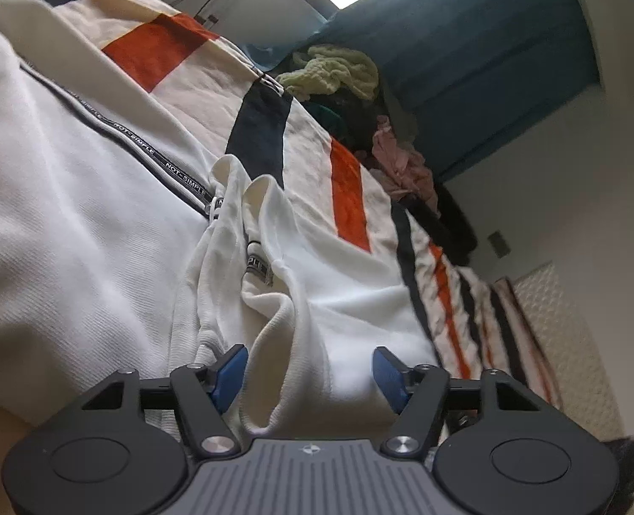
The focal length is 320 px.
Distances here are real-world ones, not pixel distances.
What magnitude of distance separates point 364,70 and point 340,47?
0.183 meters

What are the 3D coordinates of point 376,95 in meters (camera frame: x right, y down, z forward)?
(0.295, -0.822, 1.422)

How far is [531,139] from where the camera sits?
1803 mm

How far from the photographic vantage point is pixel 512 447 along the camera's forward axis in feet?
0.164

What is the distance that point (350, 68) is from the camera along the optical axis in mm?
1280

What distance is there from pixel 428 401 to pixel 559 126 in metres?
2.573

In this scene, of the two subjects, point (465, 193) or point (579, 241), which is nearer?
point (579, 241)

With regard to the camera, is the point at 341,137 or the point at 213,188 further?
the point at 341,137

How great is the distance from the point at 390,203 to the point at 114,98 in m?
0.648

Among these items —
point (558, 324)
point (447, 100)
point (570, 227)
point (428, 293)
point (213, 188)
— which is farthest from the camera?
point (447, 100)

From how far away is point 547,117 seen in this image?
1753 mm

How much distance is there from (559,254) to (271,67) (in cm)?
181.6

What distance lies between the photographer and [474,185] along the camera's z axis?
2.032m

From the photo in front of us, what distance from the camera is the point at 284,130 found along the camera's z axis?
1.689 ft

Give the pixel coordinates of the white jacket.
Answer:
(76, 219)

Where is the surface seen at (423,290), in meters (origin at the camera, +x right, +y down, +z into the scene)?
(0.240, 0.073, 0.681)

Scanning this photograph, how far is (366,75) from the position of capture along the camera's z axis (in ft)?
4.394

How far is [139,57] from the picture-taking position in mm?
276
